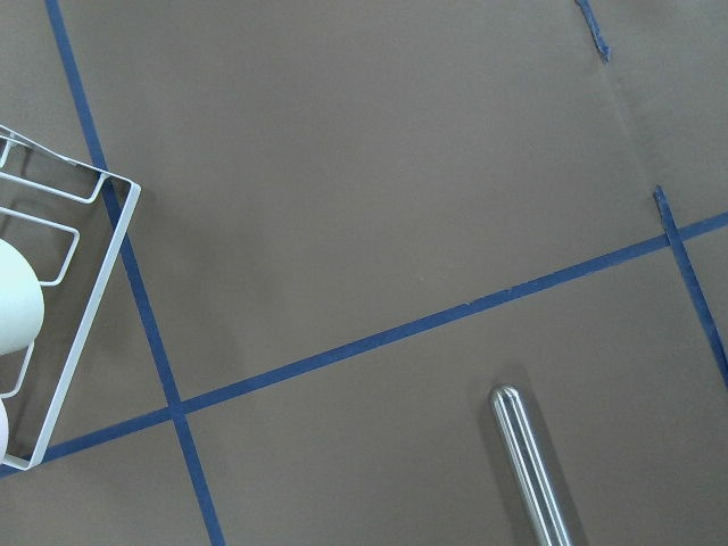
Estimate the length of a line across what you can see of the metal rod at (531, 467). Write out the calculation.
Actual span ~ 2.1 cm
Endpoints: (515, 473), (543, 463)
Span in the image = sqrt((543 - 515)**2 + (473 - 463)**2) = 30 px
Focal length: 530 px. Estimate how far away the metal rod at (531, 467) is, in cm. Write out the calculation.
Distance = focal length * actual span / span in the image = 530 * 2.1 / 30 = 37.1 cm
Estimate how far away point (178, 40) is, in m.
0.419
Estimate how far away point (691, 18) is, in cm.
41.8
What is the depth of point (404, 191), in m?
0.408
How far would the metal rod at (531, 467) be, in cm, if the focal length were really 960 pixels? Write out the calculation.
Distance = focal length * actual span / span in the image = 960 * 2.1 / 30 = 67.2 cm
